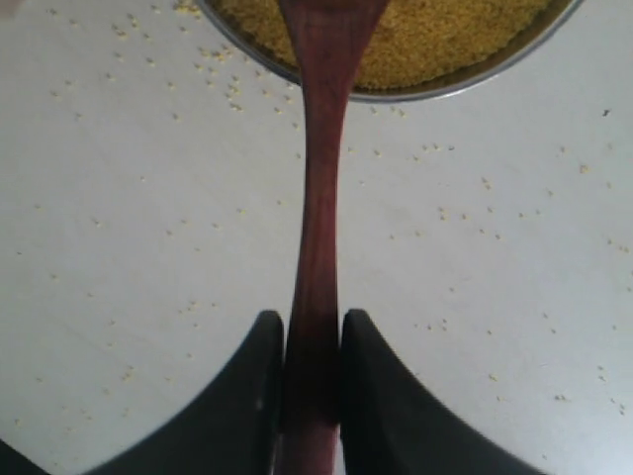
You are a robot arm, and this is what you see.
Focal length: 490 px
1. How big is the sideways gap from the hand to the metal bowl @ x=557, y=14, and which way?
right 7.4 centimeters
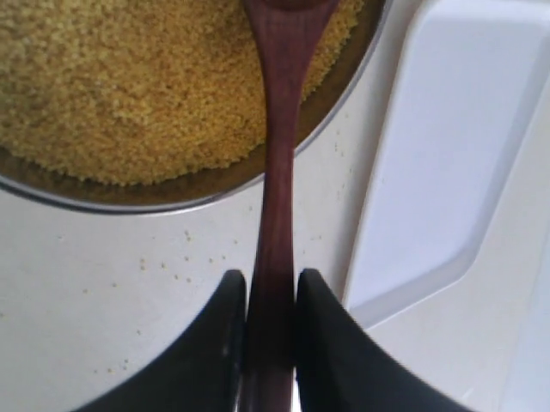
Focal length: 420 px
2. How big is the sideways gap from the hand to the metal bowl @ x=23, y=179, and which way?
left 5.7 centimeters
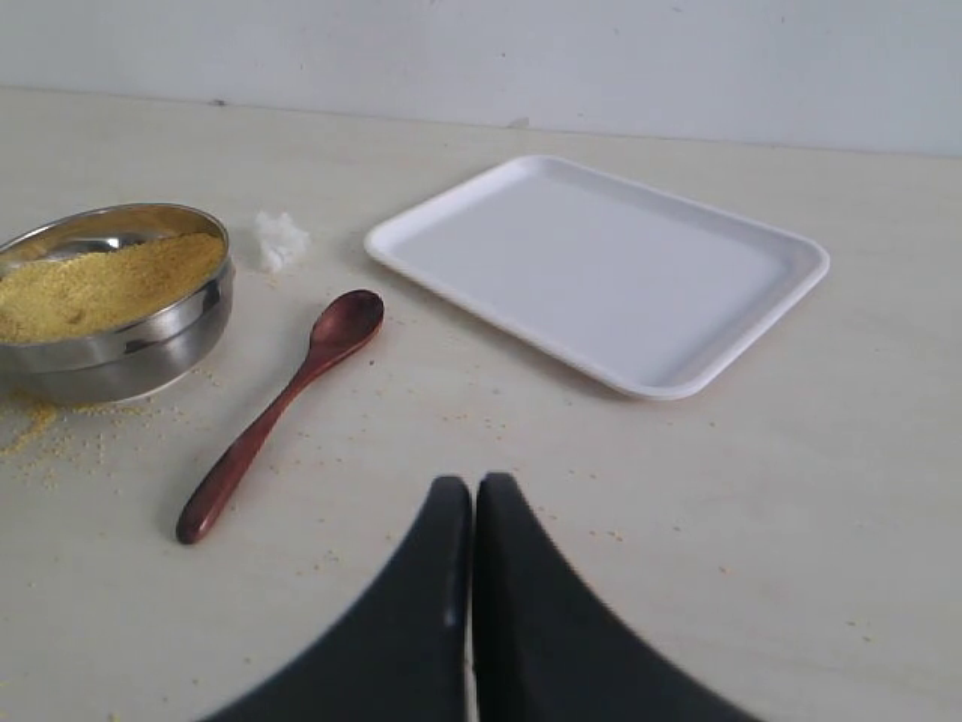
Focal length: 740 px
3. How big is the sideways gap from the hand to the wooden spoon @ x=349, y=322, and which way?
left 7.2 centimeters
